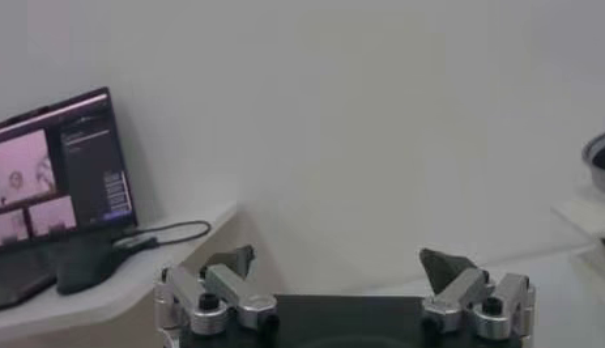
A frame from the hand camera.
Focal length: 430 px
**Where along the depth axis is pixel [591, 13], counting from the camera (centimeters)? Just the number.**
60.6

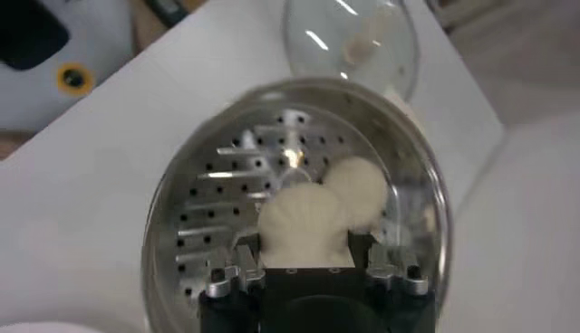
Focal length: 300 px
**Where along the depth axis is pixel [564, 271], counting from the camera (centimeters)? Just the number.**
45.1

